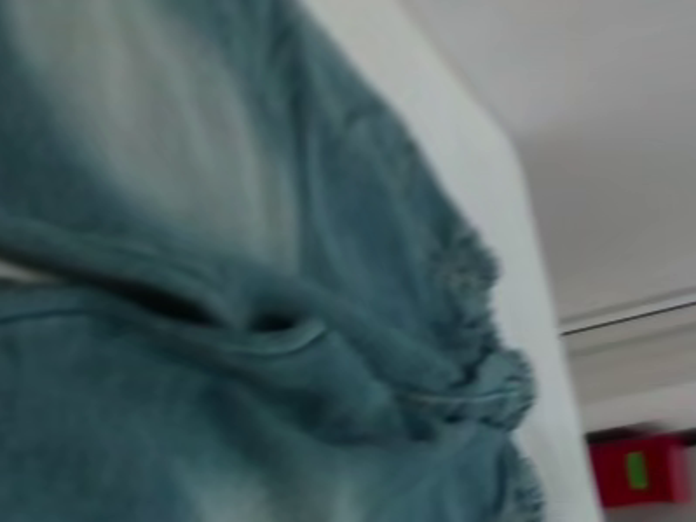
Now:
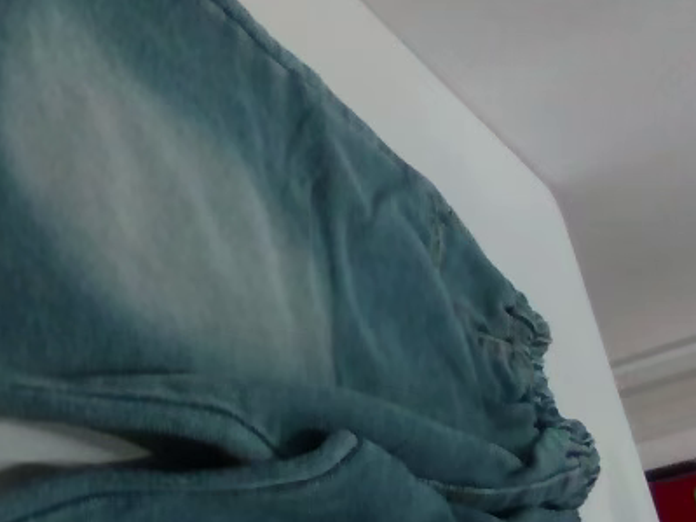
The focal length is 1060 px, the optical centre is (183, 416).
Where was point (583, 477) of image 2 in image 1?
[519, 401]
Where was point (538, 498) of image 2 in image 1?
[476, 412]
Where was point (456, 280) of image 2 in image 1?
[420, 206]
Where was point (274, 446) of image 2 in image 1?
[246, 319]
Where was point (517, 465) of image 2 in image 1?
[460, 378]
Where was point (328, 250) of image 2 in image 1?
[305, 156]
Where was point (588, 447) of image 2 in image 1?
[526, 375]
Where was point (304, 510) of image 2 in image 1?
[265, 376]
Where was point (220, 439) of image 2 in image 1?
[199, 300]
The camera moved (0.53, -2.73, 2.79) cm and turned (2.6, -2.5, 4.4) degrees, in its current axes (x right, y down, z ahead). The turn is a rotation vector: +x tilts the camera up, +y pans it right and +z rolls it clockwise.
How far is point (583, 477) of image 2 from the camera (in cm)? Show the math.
Same point in image 1: (519, 401)
Lens distortion: small
With the camera's turn undone = (519, 401) rotated by (-2.6, 2.5, -4.4) degrees = (570, 421)
Shift in y = 421 − 477 = -56 px
Pixels from centre = 421 − 416 = 5 px
Depth = (focal length × move down − pixels from centre × move ahead) / shift = (1060 × (-2.73) − 5 × 2.79) / (-56) = (-2893.8 − 13.95) / (-56) = -2907.75 / (-56) = 51.9 cm
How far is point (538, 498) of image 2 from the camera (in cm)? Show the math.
Same point in image 1: (476, 412)
Lens distortion: small
With the camera's turn undone = (476, 412) rotated by (-2.6, 2.5, -4.4) degrees = (527, 436)
Shift in y = 436 − 498 = -62 px
Pixels from centre = 436 − 416 = 20 px
Depth = (focal length × move down − pixels from centre × move ahead) / shift = (1060 × (-2.73) − 20 × 2.79) / (-62) = (-2893.8 − 55.8) / (-62) = -2949.6 / (-62) = 47.6 cm
